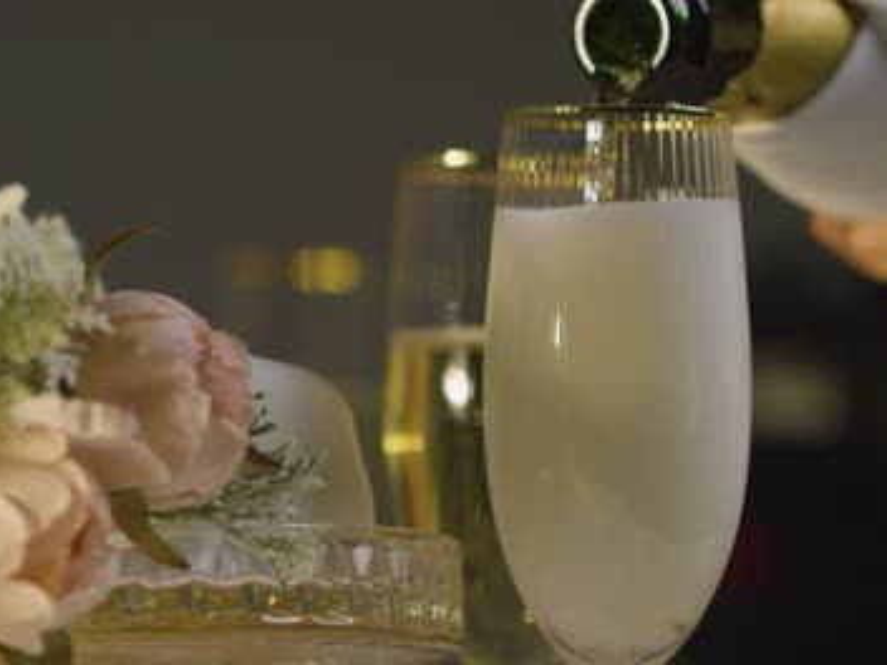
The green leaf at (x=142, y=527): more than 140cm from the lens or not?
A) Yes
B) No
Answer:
B
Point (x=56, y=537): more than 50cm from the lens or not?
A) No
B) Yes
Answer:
B
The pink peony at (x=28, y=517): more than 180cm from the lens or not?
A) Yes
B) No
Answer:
B
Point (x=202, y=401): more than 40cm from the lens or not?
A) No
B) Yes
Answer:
B
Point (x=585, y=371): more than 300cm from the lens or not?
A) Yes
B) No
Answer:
B
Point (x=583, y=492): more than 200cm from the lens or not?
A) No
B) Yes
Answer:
A
